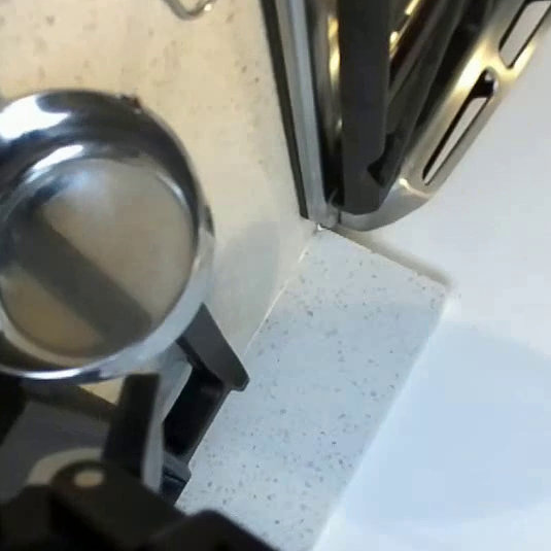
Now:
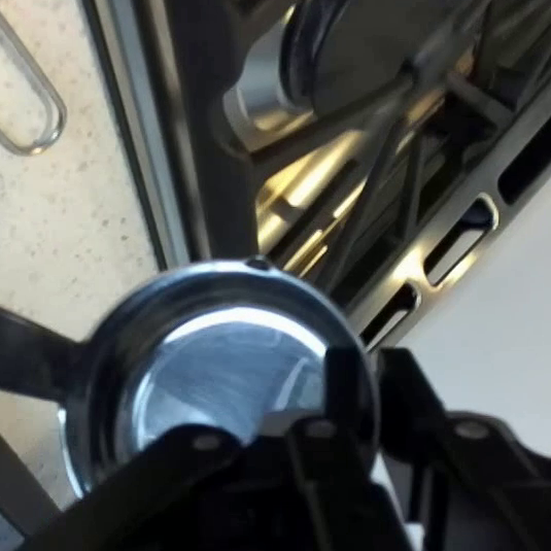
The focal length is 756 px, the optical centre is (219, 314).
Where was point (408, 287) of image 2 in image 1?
[485, 73]
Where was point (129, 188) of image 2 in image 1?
[261, 30]
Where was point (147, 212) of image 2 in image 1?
[275, 50]
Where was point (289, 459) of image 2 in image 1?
on the gripper
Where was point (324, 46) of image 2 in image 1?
out of view
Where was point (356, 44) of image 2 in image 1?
out of view
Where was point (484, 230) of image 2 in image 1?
out of view
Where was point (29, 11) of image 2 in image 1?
out of view
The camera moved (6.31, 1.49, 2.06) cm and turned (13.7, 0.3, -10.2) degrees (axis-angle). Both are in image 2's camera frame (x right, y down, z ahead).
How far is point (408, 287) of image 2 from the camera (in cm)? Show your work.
In image 1: (485, 73)
Lens distortion: small
Corrected for the turn = (485, 73) rotated by (-13.7, -0.3, 10.2) degrees = (492, 308)
Parallax in x = 492 - 408 = 84 px
Pixels from centre = 492 - 219 = 273 px
Depth = (focal length * move right - pixels from centre * move ahead) / parallax = (756 * 6.31 - 273 * 2.06) / 84 = (4770.36 - 562.38) / 84 = 4207.98 / 84 = 50.1 cm
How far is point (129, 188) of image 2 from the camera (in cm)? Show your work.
In image 1: (261, 30)
Lens distortion: small
Corrected for the turn = (261, 30) rotated by (-13.7, -0.3, 10.2) degrees = (286, 233)
Parallax in x = 286 - 129 = 157 px
Pixels from centre = 286 - 219 = 67 px
Depth = (focal length * move right - pixels from centre * move ahead) / parallax = (756 * 6.31 - 67 * 2.06) / 157 = (4770.36 - 138.02) / 157 = 4632.34 / 157 = 29.5 cm
